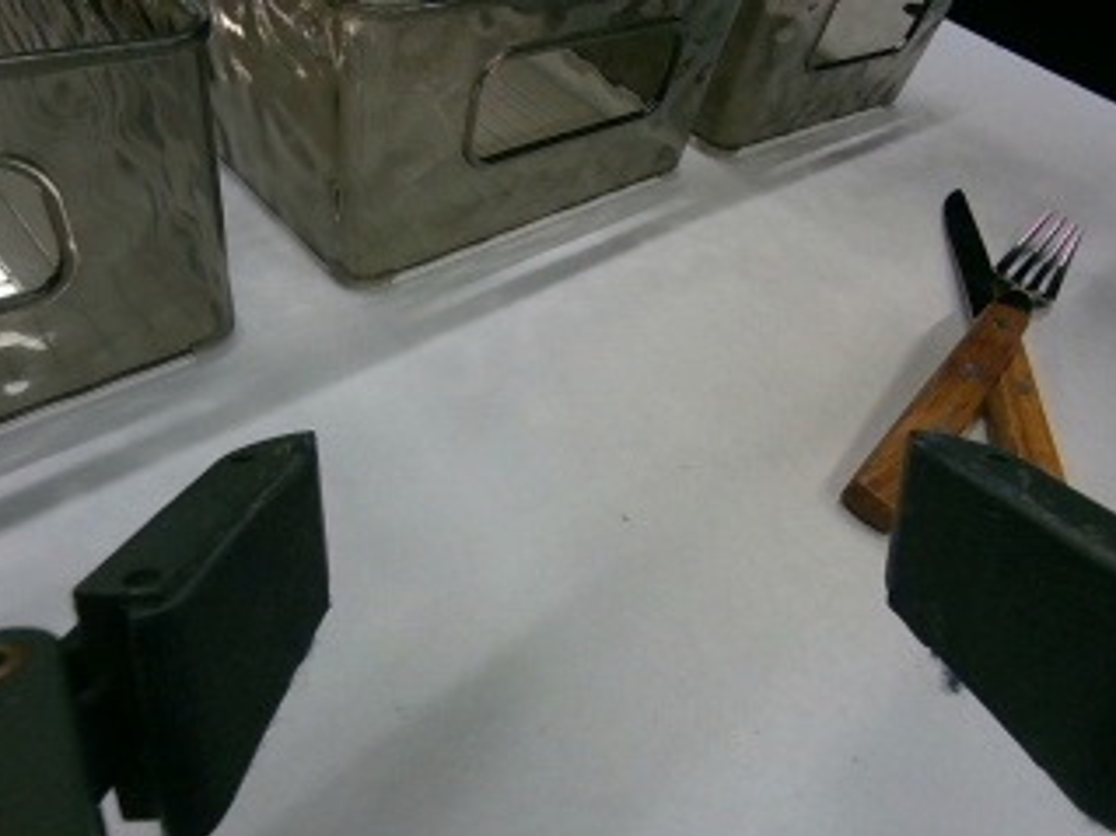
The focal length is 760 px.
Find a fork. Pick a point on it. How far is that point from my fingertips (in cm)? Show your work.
Where the fingertips would meet: at (613, 470), depth ≈ 11.4 cm
Fork: at (942, 411), depth ≈ 20.7 cm
Ahead = object depth - fingertip depth = 20.7 - 11.4 = 9.3 cm
Right of the fingertips ≈ 9.8 cm
Down from the fingertips ≈ -1.0 cm
Straight-line distance = √(ahead² + right² + down²) = √(9.3² + 9.8² + (-1.0)²) = 13.5 cm
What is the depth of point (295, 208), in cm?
21.2
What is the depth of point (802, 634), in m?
0.17
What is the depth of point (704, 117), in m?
0.30
